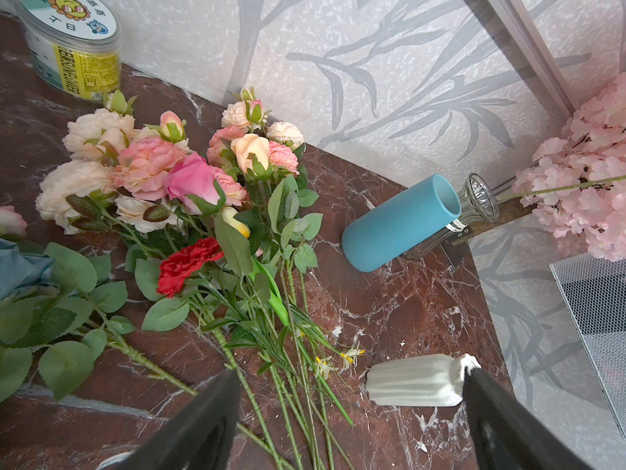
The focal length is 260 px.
Is the jar @ [75, 62] less than 0.8m away from the gripper tips or not? Answer in JSON.
=> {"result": true}
